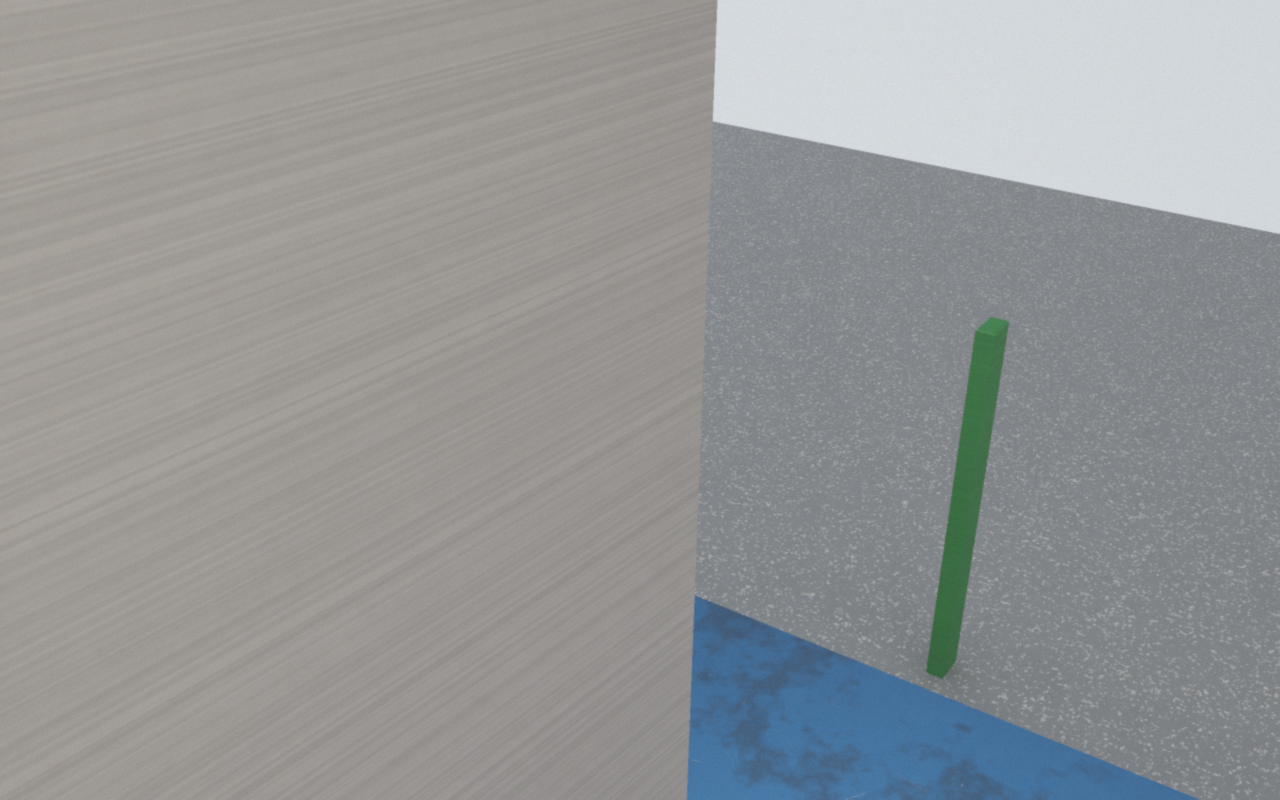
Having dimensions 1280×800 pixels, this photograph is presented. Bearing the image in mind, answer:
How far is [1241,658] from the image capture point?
93.82 inches

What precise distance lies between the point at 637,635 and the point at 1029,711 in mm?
2055

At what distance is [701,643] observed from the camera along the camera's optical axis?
3.196ft

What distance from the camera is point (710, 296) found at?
12.396 ft

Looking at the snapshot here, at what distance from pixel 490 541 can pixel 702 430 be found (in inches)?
110.25

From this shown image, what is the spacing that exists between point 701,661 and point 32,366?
0.793m

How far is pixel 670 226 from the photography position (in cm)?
31.5

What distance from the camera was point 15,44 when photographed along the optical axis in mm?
182

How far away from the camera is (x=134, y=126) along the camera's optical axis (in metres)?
0.200

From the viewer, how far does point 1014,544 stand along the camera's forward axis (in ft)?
8.839

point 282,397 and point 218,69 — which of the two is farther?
point 282,397

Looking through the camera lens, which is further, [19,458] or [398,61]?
[398,61]

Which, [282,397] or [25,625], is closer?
[25,625]

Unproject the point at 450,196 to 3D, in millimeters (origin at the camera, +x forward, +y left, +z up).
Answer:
(256, 37, 39)

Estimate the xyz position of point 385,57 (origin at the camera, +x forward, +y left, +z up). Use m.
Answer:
(0.233, 0.045, 0.060)

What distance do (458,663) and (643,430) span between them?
0.074m

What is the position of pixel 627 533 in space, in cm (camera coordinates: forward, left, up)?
(34.3, 0.3, -3.4)

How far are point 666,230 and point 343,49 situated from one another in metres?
0.107

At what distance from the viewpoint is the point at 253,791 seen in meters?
0.265

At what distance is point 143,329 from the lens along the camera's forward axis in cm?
21.2

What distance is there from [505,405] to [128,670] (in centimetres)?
9.5
